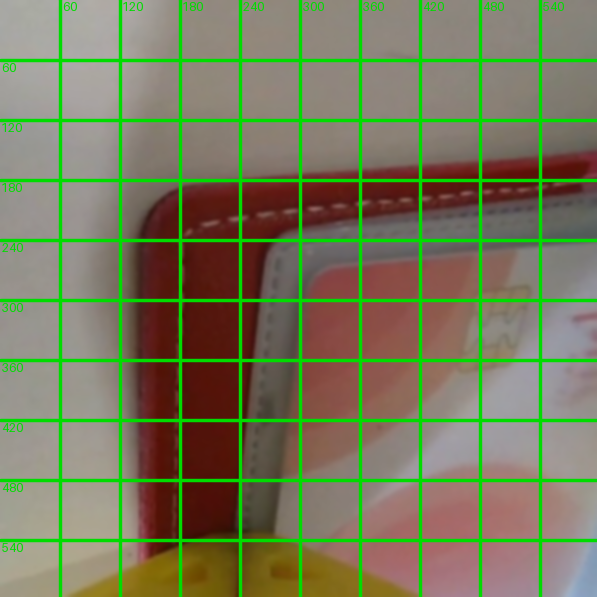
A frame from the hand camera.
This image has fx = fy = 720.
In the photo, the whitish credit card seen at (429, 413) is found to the right of the gripper.
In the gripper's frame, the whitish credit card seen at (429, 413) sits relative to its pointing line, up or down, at 1.8 cm up.
